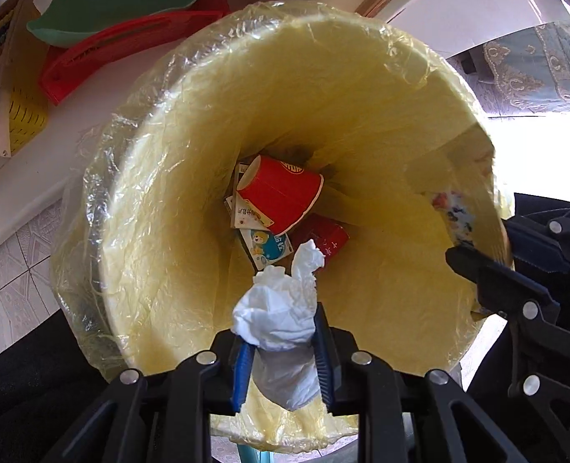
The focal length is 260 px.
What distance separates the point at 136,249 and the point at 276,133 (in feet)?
0.546

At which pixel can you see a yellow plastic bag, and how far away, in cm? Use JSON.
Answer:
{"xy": [187, 198], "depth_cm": 17.2}

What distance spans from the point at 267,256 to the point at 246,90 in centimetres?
24.5

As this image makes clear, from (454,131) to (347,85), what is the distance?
0.072m

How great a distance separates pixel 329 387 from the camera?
0.067 meters

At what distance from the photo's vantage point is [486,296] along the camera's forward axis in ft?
0.294

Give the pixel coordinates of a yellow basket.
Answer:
[25,115]

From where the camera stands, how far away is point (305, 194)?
0.298m

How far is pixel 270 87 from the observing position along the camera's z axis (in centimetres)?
12.5

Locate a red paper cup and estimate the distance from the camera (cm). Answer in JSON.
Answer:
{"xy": [283, 192], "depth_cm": 29.3}

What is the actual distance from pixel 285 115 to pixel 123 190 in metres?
0.134

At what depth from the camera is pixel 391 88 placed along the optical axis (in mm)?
124

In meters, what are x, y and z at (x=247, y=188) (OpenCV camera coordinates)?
(-0.043, -0.049, 0.286)

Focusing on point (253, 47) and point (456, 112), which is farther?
point (456, 112)

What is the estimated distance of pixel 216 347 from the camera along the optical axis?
0.272ft

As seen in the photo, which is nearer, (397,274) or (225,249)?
(397,274)

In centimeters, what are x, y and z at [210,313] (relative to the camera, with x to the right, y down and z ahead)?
(-6.0, 6.5, 19.1)

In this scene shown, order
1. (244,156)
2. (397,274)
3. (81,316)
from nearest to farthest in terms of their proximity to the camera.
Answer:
(81,316)
(397,274)
(244,156)

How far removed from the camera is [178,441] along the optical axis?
4.0 centimetres

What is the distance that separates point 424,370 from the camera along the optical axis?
0.149 metres

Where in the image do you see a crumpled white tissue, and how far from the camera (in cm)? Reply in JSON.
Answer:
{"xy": [279, 311], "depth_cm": 9.5}
